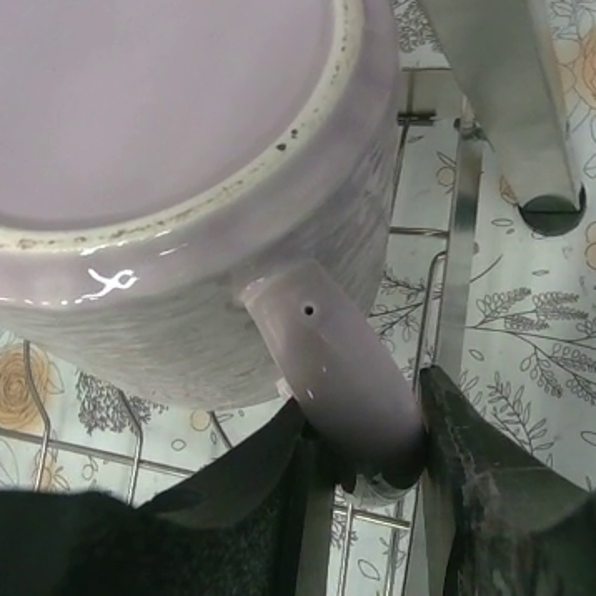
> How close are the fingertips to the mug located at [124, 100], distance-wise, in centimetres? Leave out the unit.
7.8
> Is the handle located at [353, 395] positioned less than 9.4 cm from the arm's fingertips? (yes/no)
yes
